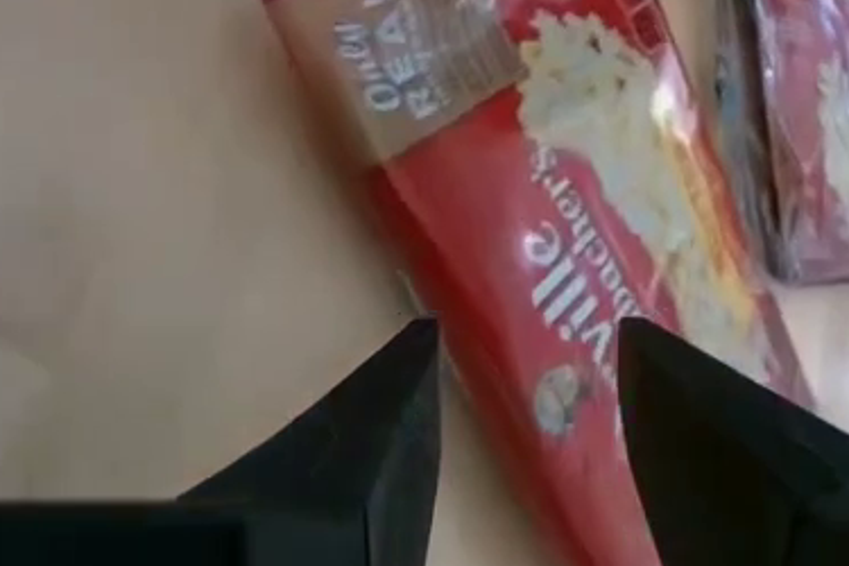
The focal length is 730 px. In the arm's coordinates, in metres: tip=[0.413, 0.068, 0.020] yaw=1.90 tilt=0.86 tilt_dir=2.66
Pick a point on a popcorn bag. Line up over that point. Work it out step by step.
Popcorn bag: at (838, 148)
Going straight down, the gripper lands at: (465, 347)
Offset right in the picture ≈ 0.146 m
Offset up in the picture ≈ 0.061 m
Picture right, in the arm's axes = (cos(yaw), sin(yaw)) = (cos(1.90), sin(1.90)) = (-0.323, 0.946)
Picture up, in the arm's axes = (-sin(yaw), cos(yaw)) = (-0.946, -0.323)
Move = offset right * picture right + offset up * picture up = 0.146 * (-0.323, 0.946) + 0.061 * (-0.946, -0.323) = (-0.105, 0.118) m
Target = tip + move = (0.413, 0.068) + (-0.105, 0.118) = (0.308, 0.186) m
Length of the move = sqrt((-0.105)^2 + 0.118^2) = 0.158 m
Already lined up (within 0.02 m)? 0.158 >= 0.02, so no
